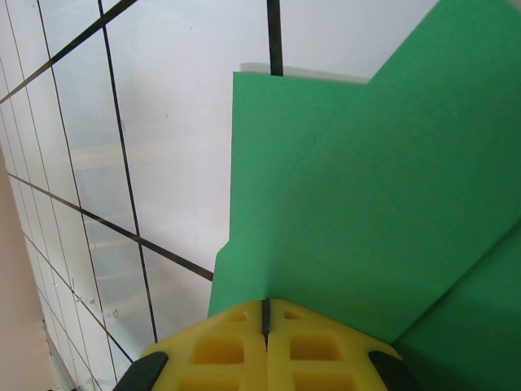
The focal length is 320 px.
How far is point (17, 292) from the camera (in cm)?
57.6
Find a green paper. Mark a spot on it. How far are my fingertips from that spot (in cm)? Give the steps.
Where the fingertips would meet: pixel (267, 317), depth ≈ 9.3 cm
Green paper: pixel (405, 191), depth ≈ 5.8 cm
Forward = object depth - fingertip depth = 5.8 - 9.3 = -3.5 cm
Right of the fingertips ≈ 2.4 cm
Down from the fingertips ≈ -3.6 cm
Total distance = √(forward² + right² + down²) = √((-3.5)² + 2.4² + (-3.6)²) = 5.6 cm
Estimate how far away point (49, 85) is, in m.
0.223
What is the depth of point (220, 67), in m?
0.089
